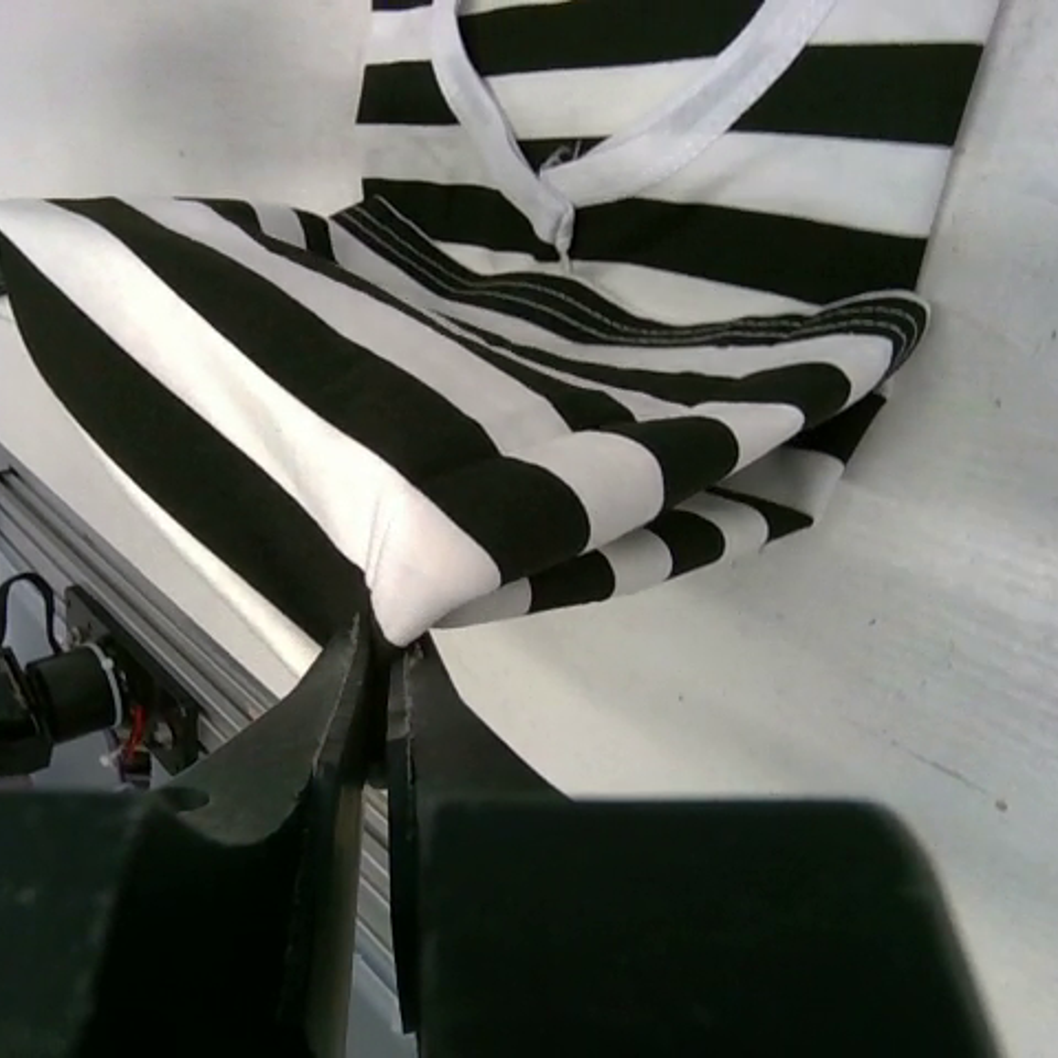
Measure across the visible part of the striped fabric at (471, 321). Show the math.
Real size ≈ 22.3 cm
Edges: (18, 321), (924, 321)
Apparent size = 924 - 18 = 906 px
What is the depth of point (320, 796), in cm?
7.6
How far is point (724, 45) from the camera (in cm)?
22.3
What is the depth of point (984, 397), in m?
0.197
